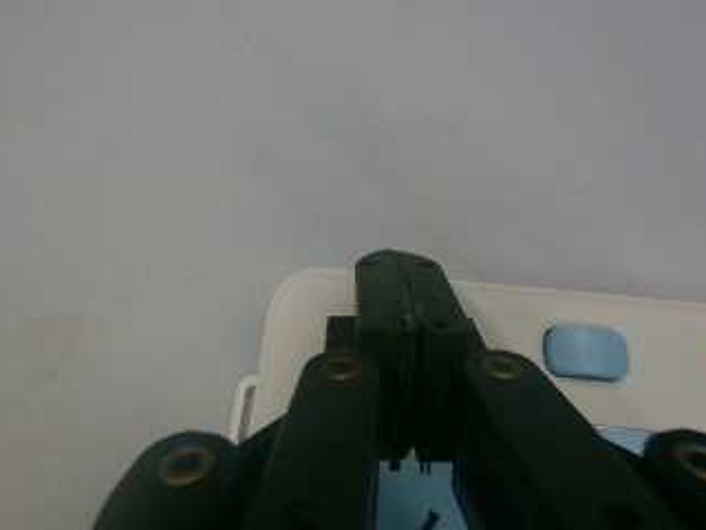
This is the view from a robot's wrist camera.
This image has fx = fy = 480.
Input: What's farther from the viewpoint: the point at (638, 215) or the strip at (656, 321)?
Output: point at (638, 215)
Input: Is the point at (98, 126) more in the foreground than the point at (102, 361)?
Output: no
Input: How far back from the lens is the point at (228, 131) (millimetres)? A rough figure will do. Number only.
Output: 165
